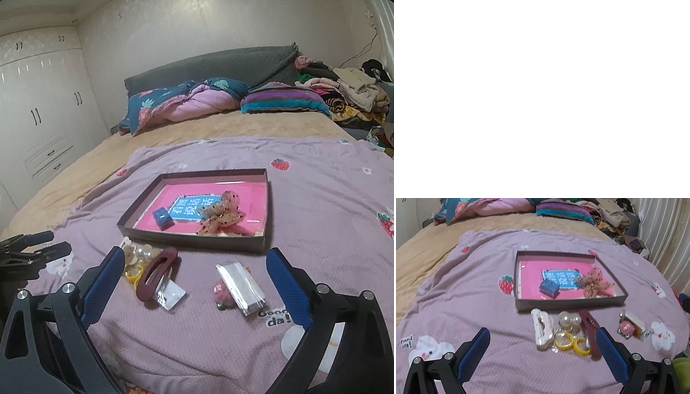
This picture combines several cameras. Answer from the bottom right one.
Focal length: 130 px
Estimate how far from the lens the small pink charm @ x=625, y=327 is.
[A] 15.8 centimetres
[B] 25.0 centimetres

B

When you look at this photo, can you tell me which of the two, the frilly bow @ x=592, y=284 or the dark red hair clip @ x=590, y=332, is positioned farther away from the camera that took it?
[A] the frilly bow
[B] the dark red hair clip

A

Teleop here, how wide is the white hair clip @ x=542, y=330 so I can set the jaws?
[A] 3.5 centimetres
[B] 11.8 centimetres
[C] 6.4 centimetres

A

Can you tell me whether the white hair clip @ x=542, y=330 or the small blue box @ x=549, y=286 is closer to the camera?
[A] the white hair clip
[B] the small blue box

A

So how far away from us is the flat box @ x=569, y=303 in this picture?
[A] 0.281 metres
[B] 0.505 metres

A

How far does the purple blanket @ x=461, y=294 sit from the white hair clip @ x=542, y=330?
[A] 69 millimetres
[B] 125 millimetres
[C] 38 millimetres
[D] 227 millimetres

D

